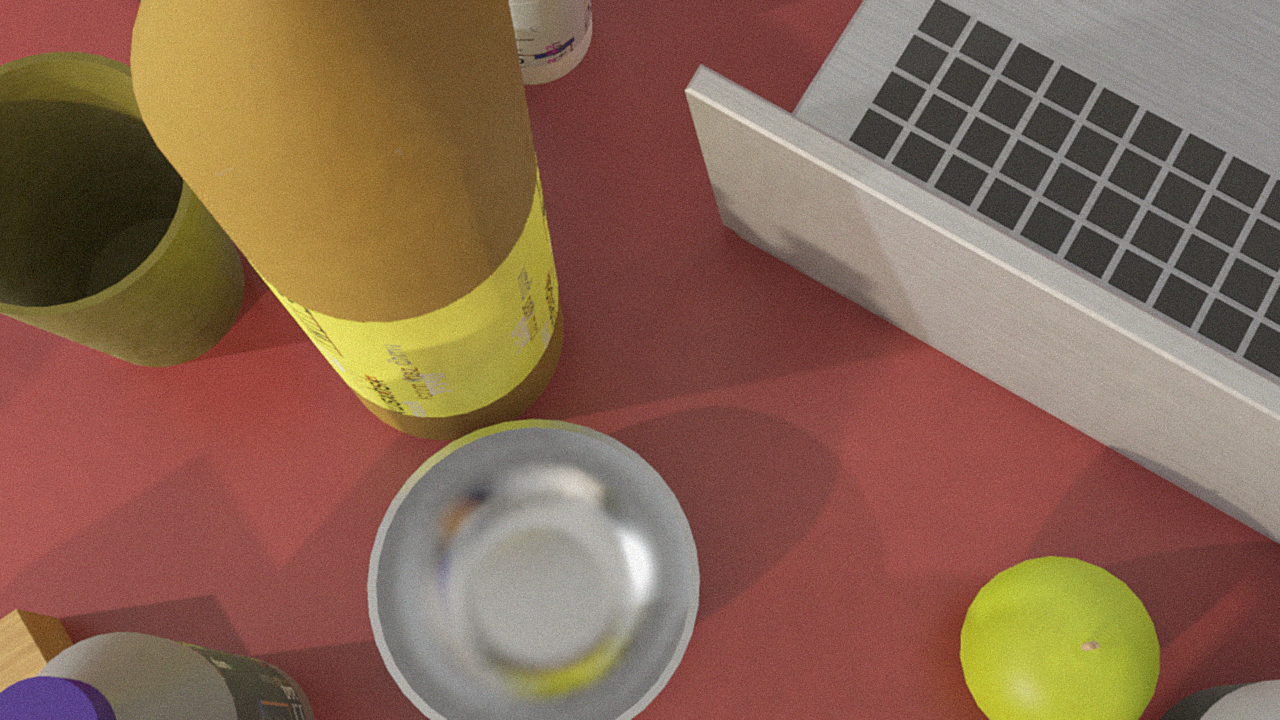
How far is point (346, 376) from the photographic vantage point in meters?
0.475

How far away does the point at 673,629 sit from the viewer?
0.494 meters

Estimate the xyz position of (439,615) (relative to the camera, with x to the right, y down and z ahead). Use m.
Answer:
(-0.073, 0.093, 0.510)

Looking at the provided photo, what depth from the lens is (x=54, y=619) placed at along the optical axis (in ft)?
1.680

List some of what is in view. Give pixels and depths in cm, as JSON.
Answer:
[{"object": "cup", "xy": [104, 219], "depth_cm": 54.1}]

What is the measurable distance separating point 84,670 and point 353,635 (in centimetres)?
15.2

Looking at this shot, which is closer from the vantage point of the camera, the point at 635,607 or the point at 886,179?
the point at 886,179

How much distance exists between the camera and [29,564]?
52.2 cm

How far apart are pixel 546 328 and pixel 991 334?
0.151 m

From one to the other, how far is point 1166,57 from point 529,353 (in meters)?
0.290

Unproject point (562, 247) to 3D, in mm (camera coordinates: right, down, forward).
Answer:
(-31, -45, 556)

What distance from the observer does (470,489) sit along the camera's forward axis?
517 mm

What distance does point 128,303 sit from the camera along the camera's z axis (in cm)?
44.8

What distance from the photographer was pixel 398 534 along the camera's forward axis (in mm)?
500

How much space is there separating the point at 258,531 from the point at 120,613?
57 millimetres

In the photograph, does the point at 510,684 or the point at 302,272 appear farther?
the point at 510,684

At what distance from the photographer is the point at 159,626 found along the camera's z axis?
0.517 meters

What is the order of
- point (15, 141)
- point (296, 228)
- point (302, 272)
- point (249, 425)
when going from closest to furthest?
point (296, 228)
point (302, 272)
point (15, 141)
point (249, 425)
